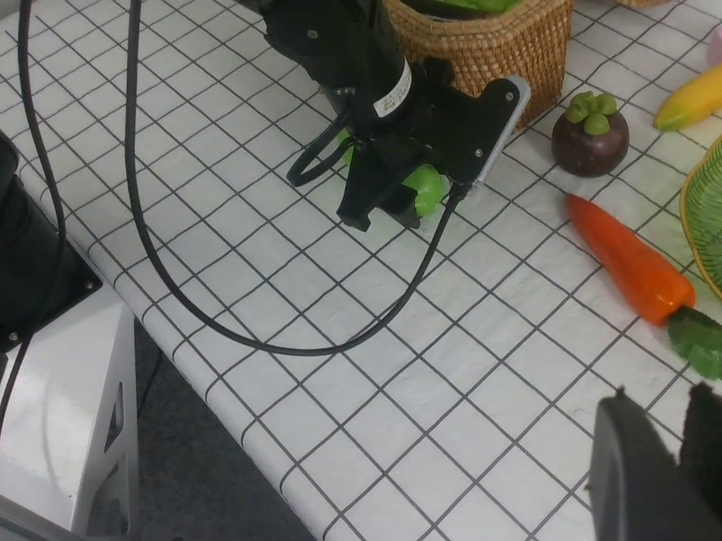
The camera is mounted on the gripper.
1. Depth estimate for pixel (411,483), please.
Looks like 462mm.
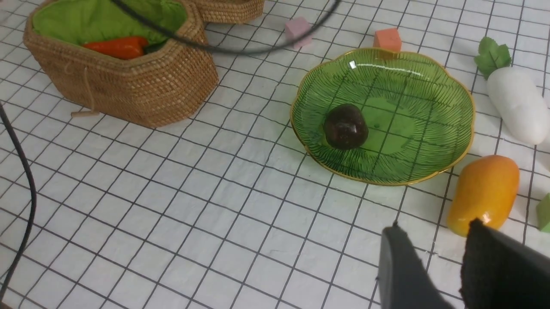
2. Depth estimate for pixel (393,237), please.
Looks like 102mm.
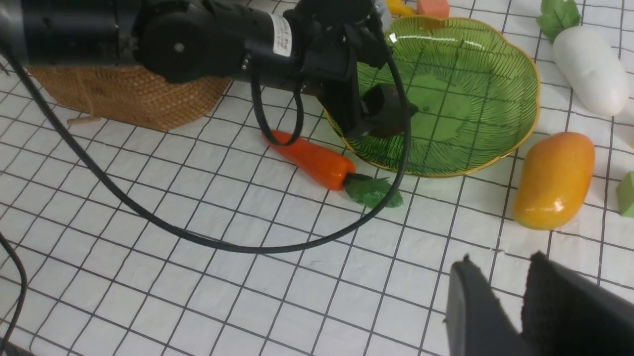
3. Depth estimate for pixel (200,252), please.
Looks like 507mm.
